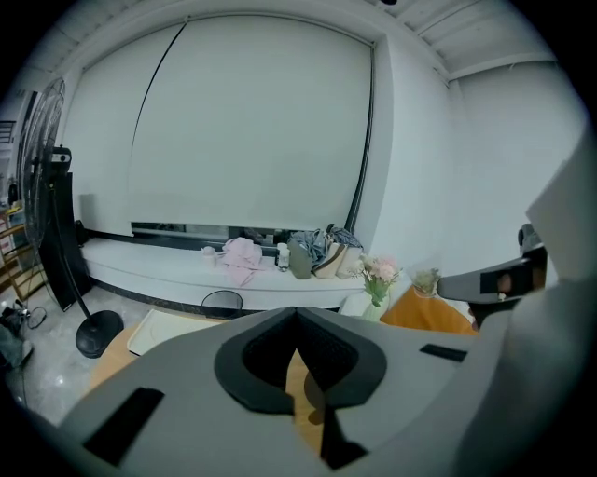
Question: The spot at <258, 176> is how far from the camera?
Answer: 75 cm

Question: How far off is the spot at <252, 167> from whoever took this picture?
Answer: 72 cm

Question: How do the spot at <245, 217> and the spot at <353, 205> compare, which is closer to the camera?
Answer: The spot at <245, 217>

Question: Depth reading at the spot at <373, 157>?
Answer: 81 cm

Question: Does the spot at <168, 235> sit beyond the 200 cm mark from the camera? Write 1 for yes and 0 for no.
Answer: 0

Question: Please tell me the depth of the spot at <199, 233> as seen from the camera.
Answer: 97 cm

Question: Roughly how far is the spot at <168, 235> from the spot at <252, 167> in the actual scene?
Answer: 87 cm

